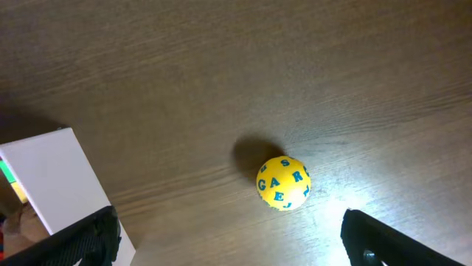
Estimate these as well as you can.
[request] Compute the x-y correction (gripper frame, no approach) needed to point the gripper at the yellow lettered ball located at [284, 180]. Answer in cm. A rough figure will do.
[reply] Right: 5 centimetres; down: 9 centimetres
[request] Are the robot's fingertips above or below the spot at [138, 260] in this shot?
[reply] Above
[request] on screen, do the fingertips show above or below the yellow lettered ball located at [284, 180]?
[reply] Below
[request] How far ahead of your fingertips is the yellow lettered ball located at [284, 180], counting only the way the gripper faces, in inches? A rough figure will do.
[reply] About 6 inches
